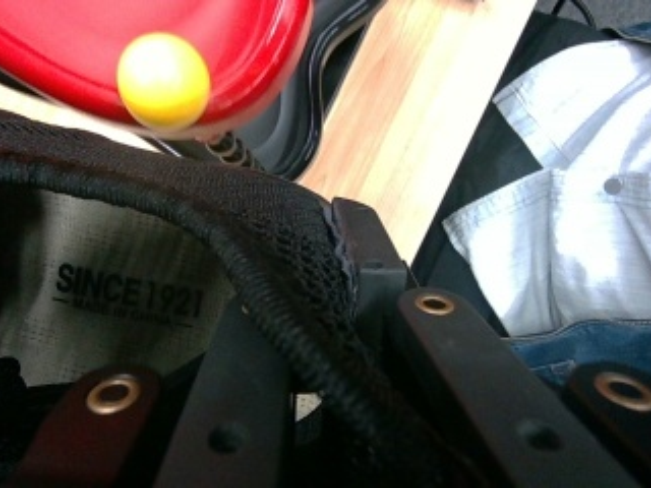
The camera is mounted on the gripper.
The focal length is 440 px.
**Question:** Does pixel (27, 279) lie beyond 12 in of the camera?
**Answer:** No

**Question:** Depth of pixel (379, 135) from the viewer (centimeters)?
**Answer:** 48.4

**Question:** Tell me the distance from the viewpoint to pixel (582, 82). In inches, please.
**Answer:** 21.2

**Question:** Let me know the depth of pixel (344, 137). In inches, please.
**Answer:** 19.1

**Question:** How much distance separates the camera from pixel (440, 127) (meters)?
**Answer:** 0.484

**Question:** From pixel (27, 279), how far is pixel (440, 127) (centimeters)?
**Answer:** 43.8

